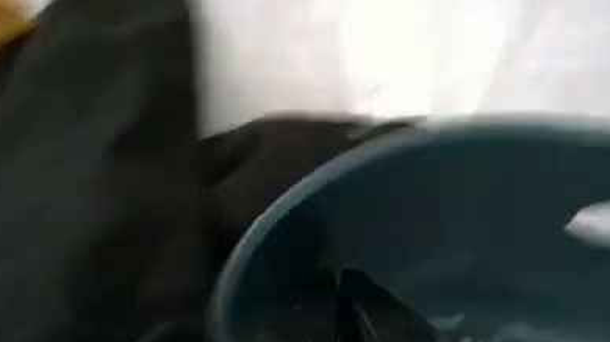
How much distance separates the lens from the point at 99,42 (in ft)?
0.762

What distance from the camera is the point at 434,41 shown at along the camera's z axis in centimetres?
22.9

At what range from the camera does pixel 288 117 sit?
0.729 feet

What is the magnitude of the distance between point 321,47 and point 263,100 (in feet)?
0.119

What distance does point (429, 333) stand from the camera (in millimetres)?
73

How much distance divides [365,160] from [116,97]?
15.7 cm

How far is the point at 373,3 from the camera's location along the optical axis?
0.787 ft

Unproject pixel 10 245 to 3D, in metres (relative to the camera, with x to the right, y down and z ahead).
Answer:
(-0.109, 0.028, 0.182)

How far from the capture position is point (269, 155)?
20.9 cm

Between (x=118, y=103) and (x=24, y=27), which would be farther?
(x=24, y=27)

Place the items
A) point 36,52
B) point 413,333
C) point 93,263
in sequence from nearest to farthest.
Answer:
point 413,333 → point 93,263 → point 36,52

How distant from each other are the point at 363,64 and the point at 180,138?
87mm

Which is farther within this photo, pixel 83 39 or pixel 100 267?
pixel 83 39

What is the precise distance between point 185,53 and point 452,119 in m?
0.124

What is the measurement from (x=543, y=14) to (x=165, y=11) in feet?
0.564

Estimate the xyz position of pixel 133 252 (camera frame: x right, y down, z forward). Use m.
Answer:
(-0.062, 0.029, 0.180)

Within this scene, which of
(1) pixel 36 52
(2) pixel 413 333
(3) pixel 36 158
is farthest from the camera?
(1) pixel 36 52

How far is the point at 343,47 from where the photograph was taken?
9.24 inches

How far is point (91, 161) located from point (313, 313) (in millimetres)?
146

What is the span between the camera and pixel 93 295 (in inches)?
6.64

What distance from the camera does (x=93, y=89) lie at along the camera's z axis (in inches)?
8.74

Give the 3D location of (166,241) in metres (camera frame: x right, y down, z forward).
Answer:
(-0.051, 0.026, 0.186)

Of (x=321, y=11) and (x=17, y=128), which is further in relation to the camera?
(x=321, y=11)
